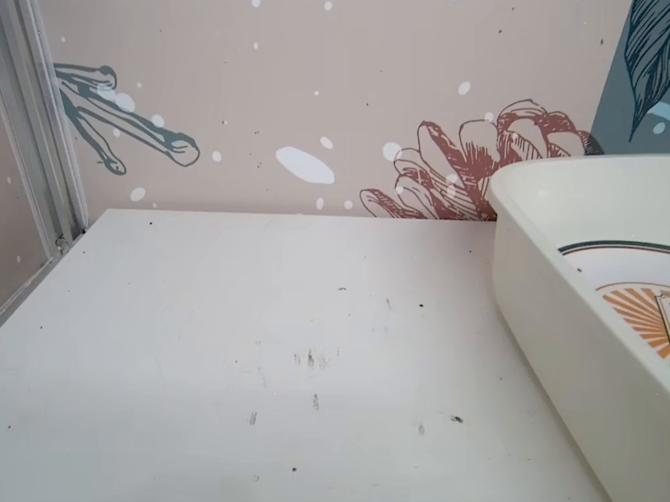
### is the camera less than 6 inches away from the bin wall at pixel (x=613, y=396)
no

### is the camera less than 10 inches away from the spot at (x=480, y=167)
no

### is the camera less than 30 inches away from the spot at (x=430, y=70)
yes

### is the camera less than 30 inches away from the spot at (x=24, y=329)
yes

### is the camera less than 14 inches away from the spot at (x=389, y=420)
yes

